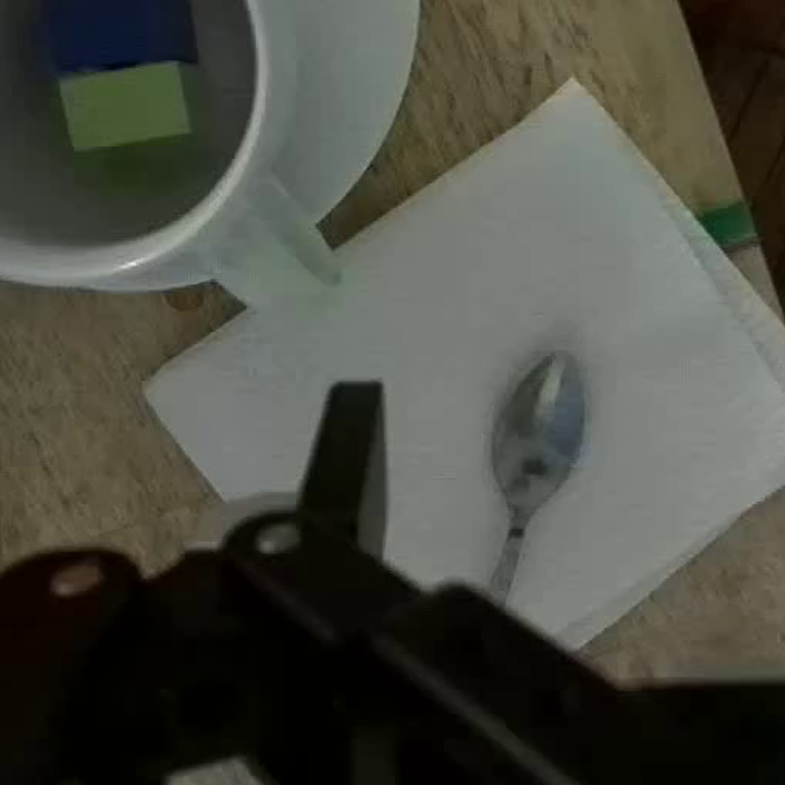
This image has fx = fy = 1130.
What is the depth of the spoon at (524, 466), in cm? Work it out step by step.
Physical span ≈ 2.3 cm
Edge pixels: (491, 452), (560, 483)
Apparent span = √((560 - 491)² + (483 - 452)²) = 76 px
Depth = focal length · physical span / apparent span = 1130 · 2.3 / 76 = 34.2 cm
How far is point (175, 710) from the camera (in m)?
0.112
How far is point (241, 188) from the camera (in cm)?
24.7
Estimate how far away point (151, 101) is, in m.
0.298
